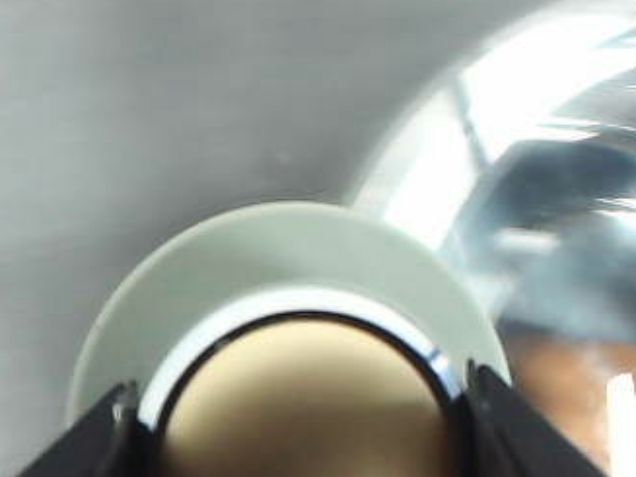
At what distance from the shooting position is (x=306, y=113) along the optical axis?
36.5 centimetres

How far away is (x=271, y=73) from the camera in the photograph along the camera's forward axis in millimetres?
366

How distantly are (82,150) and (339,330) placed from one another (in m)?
0.270

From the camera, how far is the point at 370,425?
0.361ft

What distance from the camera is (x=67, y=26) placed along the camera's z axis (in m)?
0.362

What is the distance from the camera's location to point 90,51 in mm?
362

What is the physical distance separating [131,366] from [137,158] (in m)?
0.236

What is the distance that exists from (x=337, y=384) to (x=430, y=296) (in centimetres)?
3.8

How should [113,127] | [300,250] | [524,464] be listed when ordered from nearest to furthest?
[524,464] < [300,250] < [113,127]

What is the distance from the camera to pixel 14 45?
0.360m

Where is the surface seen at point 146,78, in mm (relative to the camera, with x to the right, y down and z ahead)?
(-71, -66, 363)

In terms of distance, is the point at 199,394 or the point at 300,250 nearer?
the point at 199,394

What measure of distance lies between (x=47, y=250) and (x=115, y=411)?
0.851 feet

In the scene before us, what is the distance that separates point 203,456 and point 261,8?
0.938 ft

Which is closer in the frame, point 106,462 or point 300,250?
point 106,462

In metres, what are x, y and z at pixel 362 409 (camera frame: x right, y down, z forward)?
(0.006, 0.021, 0.110)

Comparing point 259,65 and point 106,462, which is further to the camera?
point 259,65

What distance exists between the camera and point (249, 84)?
14.37 inches

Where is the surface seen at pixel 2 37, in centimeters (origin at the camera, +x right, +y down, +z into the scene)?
(-13.0, -8.3, 36.0)

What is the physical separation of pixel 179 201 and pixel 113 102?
5.0 cm

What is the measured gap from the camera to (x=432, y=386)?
11.2 cm

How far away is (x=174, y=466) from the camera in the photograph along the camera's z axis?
0.109 meters

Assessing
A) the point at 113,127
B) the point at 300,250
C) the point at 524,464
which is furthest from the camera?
the point at 113,127
